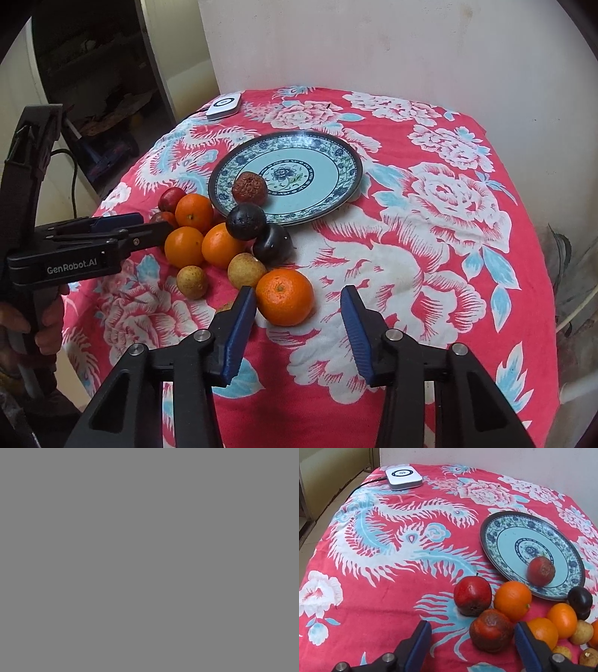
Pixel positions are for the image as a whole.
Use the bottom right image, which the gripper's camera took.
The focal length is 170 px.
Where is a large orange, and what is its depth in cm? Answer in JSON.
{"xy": [513, 597], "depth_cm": 12.9}
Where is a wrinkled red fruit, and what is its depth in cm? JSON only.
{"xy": [541, 570], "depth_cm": 15.5}
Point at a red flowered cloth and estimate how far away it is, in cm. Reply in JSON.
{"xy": [382, 571], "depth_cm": 15.0}
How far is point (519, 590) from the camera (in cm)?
13.1
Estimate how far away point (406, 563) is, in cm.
16.0
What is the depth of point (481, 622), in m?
0.115
